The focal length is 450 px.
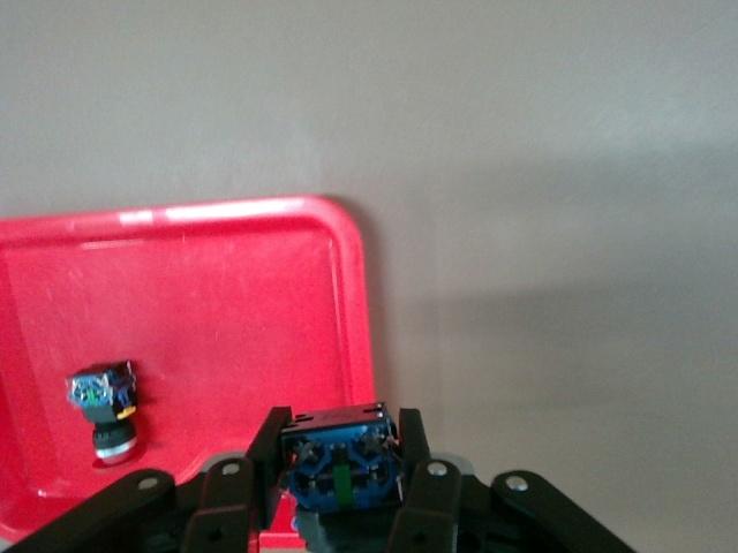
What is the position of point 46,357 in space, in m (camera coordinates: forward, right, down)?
(0.359, -0.264, 0.062)

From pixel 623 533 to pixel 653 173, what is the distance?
27.7 centimetres

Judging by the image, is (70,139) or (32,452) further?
(32,452)

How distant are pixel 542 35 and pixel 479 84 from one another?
0.048 m

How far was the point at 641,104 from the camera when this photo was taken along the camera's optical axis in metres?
0.281

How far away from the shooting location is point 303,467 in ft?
0.443

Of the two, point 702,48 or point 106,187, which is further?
point 106,187

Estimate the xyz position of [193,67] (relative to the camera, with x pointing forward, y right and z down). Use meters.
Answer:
(0.299, -0.121, -0.145)

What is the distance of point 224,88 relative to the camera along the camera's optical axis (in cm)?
30.1

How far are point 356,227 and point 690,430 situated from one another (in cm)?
28.6

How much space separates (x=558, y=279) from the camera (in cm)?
31.0

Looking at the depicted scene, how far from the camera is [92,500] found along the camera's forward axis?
0.335ft

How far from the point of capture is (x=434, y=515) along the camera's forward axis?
0.091 metres

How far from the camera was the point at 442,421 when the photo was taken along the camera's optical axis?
341 mm

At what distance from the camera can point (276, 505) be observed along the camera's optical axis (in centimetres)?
13.7

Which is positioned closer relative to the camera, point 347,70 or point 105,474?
point 347,70

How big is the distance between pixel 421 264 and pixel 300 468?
0.661 feet

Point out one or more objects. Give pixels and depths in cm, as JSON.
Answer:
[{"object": "button", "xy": [340, 461], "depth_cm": 13.4}, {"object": "red tray", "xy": [230, 298], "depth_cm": 33.3}]
